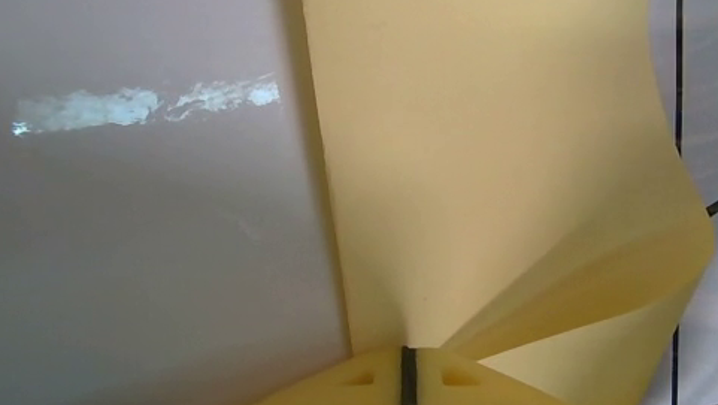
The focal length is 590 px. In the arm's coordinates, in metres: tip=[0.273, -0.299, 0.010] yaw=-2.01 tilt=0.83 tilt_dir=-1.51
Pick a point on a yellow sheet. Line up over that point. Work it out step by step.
Yellow sheet: pixel (520, 218)
Going straight down, the gripper lands at: (395, 370)
Offset right in the picture ≈ 0.030 m
Offset up in the picture ≈ 0.022 m
Picture right, in the arm's axes = (cos(yaw), sin(yaw)) = (cos(-2.01), sin(-2.01)) = (-0.425, -0.905)
Picture up, in the arm's axes = (-sin(yaw), cos(yaw)) = (0.905, -0.425)
Move = offset right · picture right + offset up · picture up = 0.030 · (-0.425, -0.905) + 0.022 · (0.905, -0.425) = (0.007, -0.036) m
New position = tip + move = (0.273, -0.299) + (0.007, -0.036) = (0.280, -0.335) m
Length of the move = √(0.007² + (-0.036)²) = 0.037 m
Lined up to begin with (within 0.02 m)? 0.037 ≥ 0.02, so no
